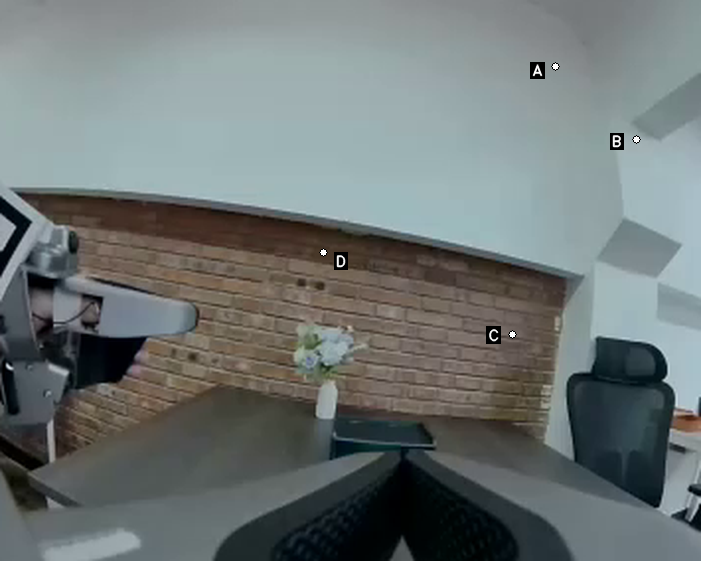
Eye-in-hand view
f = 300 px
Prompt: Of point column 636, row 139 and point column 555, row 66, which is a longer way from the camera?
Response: point column 555, row 66

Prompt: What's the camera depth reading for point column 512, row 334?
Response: roughly 108.7 centimetres

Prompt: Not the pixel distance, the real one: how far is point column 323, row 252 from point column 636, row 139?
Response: roughly 141.0 centimetres

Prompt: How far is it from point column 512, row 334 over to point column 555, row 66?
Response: roughly 138.7 centimetres

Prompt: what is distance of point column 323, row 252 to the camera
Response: roughly 115.2 centimetres

